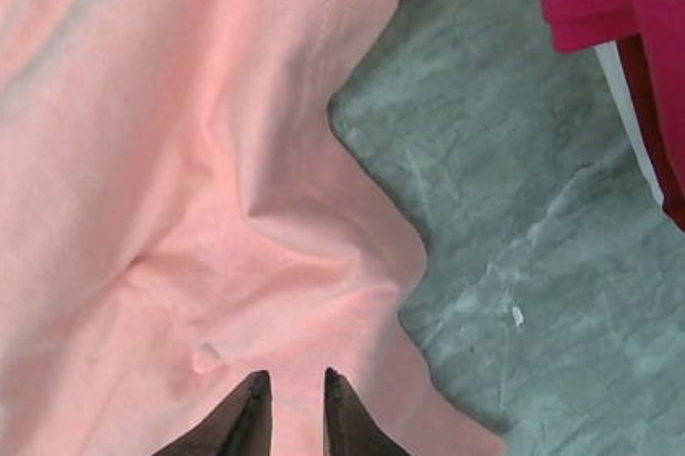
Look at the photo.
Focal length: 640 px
How much more must the gripper move forward for its fingers to be level with the pink cloth at [83, 208]?
79 mm
sideways move needed to align with the pink cloth at [83, 208]?
73 mm left
